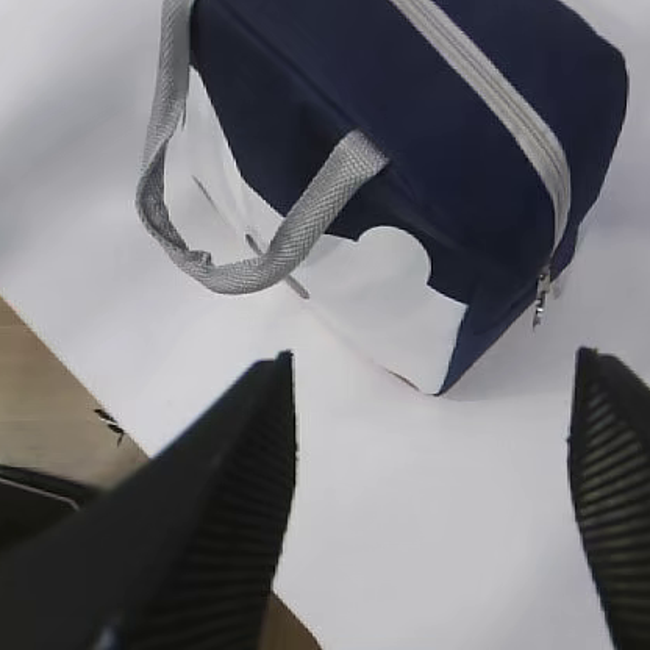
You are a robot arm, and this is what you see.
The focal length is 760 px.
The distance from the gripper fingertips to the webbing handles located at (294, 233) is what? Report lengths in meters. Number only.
0.212
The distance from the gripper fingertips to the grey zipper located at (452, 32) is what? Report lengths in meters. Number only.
0.231
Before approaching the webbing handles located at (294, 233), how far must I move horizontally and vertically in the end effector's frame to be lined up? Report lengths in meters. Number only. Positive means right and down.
-0.054, 0.055
